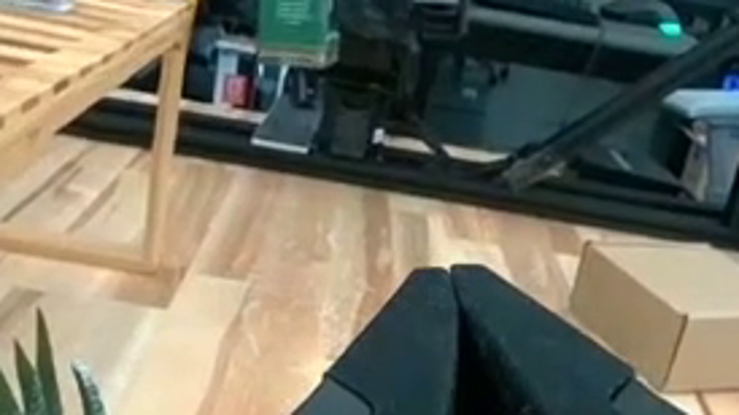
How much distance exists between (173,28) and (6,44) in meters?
0.144

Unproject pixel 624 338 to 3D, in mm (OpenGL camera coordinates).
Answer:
(157, -80, -546)

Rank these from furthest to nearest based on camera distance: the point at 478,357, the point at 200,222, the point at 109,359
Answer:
the point at 200,222 > the point at 109,359 > the point at 478,357

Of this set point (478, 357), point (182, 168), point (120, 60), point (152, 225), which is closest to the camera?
point (478, 357)

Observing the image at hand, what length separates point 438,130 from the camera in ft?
2.934

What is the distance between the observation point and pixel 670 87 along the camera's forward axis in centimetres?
75.4

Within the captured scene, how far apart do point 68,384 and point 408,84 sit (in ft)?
1.380

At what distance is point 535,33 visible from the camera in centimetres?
115.2

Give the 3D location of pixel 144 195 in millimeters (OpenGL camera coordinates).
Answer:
(-172, 10, -662)

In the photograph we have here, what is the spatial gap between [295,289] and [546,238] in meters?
0.253

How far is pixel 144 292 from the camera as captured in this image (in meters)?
0.522

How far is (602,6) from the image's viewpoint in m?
1.221

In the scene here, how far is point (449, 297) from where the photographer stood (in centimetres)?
9.4

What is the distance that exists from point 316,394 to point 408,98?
730 mm

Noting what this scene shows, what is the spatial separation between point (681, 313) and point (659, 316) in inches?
0.58

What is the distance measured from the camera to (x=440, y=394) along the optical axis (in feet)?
0.235

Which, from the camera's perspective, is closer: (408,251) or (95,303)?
(95,303)

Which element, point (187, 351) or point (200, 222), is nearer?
point (187, 351)

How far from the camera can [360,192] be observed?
75.6cm

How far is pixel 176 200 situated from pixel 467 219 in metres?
0.241

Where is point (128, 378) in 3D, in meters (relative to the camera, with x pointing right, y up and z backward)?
(-0.120, -0.085, -0.435)

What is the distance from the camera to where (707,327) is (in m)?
0.508

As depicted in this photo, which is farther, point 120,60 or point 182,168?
point 182,168
